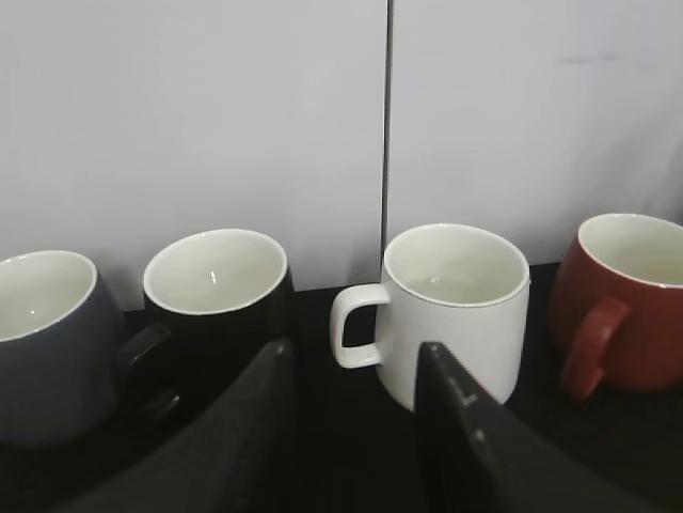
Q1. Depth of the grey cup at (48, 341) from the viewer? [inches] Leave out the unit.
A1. 10.3

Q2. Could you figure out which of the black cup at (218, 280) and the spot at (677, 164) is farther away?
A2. spot at (677, 164)

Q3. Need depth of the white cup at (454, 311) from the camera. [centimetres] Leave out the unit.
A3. 26.3

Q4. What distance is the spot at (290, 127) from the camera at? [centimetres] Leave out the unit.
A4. 33.7

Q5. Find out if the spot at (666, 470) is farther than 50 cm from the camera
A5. No.

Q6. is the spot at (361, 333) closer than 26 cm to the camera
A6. No.

